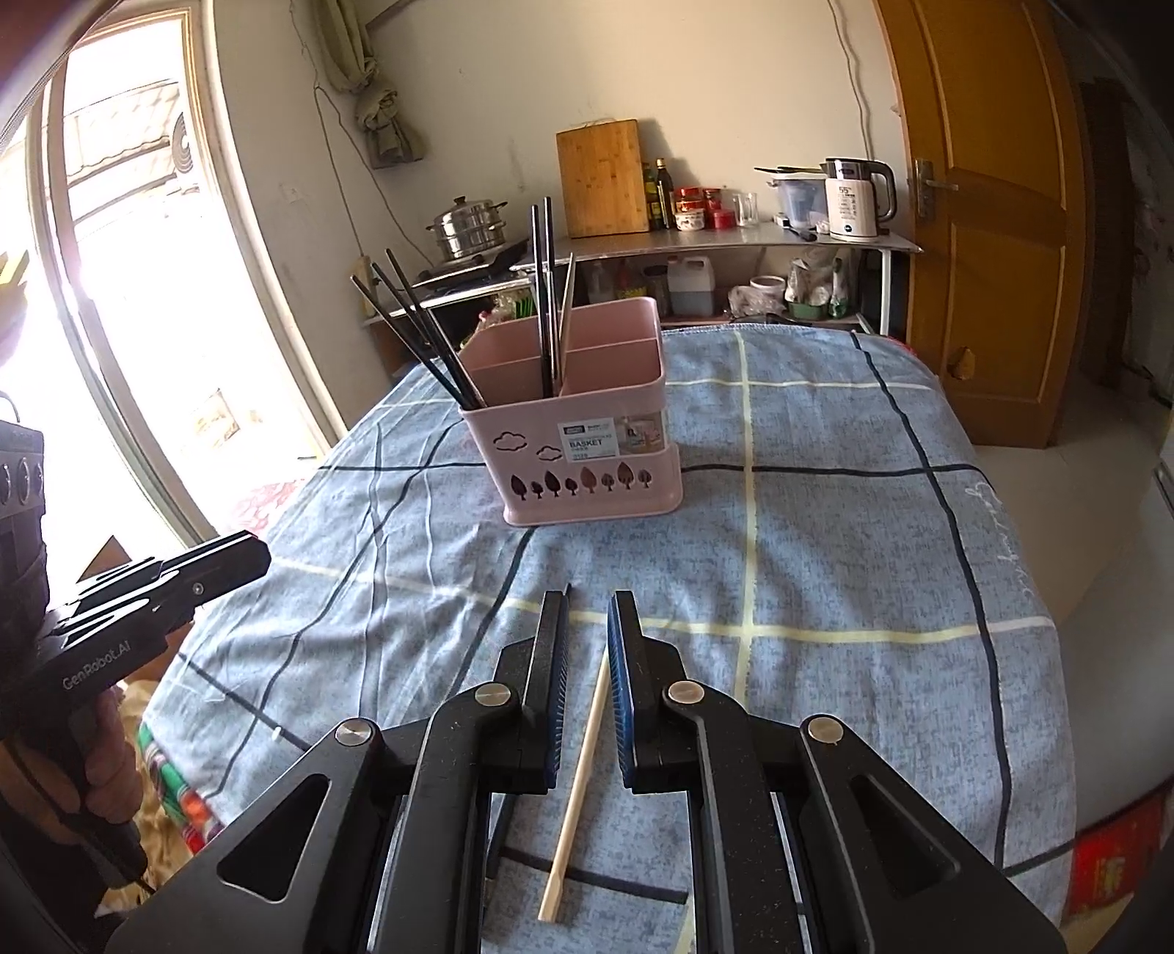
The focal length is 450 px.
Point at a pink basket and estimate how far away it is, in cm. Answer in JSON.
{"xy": [593, 452], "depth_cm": 32.0}
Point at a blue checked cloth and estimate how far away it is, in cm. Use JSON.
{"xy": [837, 561], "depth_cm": 26.0}
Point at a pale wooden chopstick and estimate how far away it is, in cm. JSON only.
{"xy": [580, 783], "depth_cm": 20.0}
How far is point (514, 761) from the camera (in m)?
0.07
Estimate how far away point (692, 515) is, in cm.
33.5
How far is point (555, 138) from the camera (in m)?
1.28
